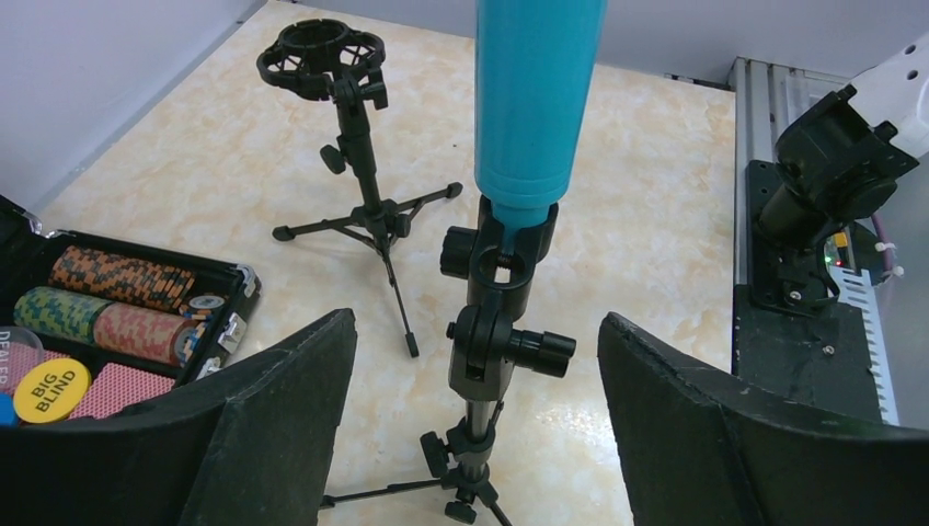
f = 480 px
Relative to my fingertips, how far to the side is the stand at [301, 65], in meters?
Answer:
Left 0.124 m
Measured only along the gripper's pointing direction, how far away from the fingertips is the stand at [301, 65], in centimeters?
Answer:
24.8 cm
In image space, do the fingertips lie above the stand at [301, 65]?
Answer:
No
